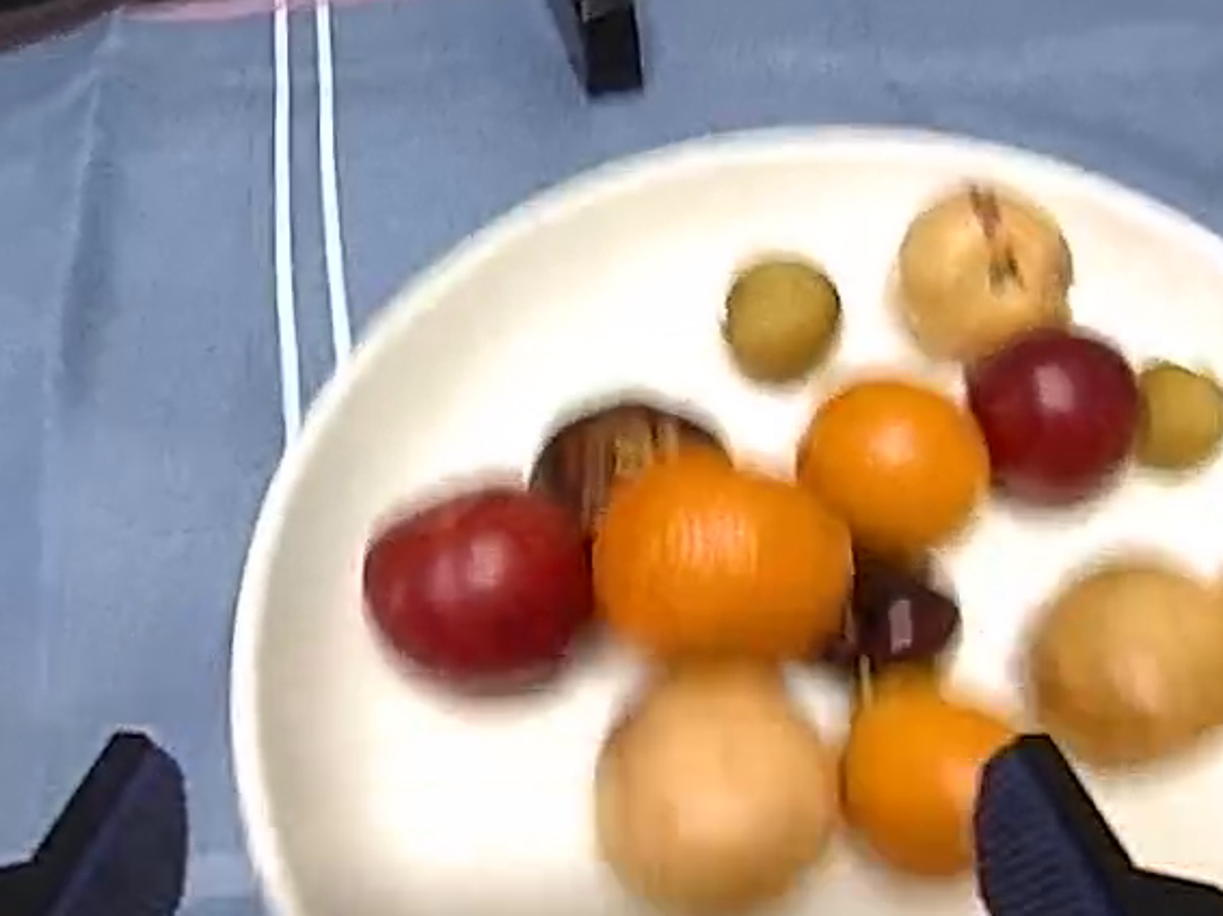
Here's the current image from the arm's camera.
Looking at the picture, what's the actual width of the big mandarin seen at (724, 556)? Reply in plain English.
I'd estimate 4.3 cm.
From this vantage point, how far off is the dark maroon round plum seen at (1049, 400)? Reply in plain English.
It's about 25.3 cm away.
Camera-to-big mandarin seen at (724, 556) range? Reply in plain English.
Estimated at 21.4 cm.
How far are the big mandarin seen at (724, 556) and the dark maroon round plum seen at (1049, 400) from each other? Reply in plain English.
About 8.5 cm.
